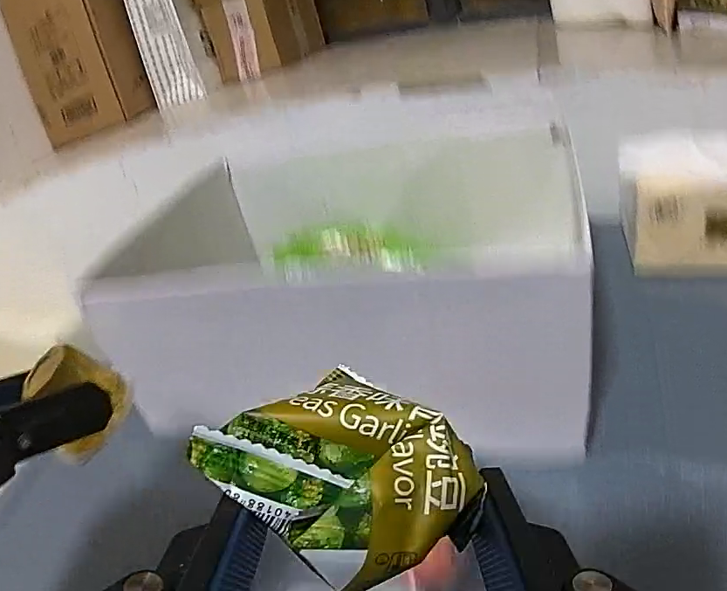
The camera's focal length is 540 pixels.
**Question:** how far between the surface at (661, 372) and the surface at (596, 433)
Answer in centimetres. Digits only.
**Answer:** 6.5

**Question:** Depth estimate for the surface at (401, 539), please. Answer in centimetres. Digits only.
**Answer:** 10.1

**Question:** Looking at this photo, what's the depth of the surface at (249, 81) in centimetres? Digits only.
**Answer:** 83.2

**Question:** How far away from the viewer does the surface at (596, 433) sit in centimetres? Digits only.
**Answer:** 26.2

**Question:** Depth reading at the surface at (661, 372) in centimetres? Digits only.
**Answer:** 28.5

